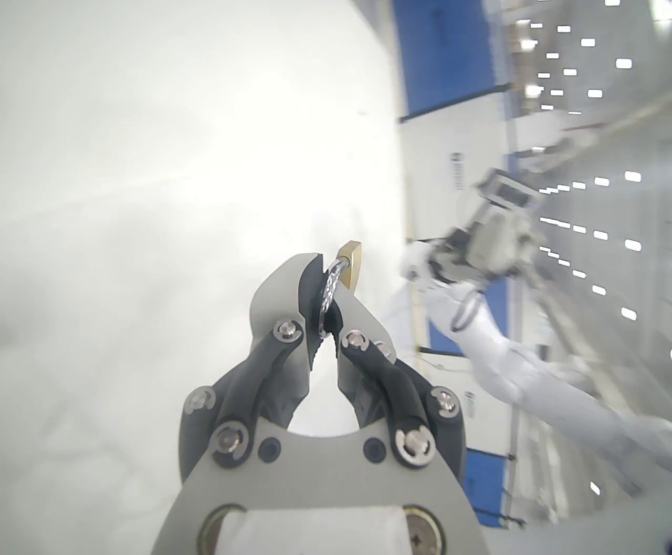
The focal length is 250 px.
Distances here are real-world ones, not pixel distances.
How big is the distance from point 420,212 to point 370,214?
279.1 centimetres

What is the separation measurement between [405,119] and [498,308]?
2.429 meters

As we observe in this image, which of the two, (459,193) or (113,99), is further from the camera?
(459,193)

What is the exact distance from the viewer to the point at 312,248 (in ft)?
1.048

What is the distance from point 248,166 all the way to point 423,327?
3.646 m

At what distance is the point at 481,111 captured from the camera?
2.387 metres

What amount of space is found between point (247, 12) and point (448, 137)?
9.945 feet

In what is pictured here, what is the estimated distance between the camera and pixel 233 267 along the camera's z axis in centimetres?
21.0

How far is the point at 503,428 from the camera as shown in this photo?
130.80 inches

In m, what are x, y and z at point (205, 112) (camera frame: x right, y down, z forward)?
(-0.093, -0.127, 0.187)

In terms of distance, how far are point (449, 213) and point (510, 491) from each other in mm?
4542

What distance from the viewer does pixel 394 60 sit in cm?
250.3

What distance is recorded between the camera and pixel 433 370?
11.960 ft

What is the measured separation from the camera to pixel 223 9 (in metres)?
0.198

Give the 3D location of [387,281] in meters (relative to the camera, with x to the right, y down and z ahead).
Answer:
(0.147, 0.010, 0.606)

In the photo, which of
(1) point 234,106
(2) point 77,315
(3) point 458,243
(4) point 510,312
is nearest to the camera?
(2) point 77,315

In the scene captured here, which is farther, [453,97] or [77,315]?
[453,97]

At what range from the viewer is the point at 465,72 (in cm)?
230.1

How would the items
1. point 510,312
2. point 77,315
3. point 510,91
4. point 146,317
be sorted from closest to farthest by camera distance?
point 77,315 → point 146,317 → point 510,91 → point 510,312

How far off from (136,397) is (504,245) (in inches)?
11.91

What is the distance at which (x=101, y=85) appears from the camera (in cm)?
12.8

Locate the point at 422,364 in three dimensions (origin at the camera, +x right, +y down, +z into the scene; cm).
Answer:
(143.3, 129.9, 370.9)

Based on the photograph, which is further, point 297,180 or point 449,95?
point 449,95
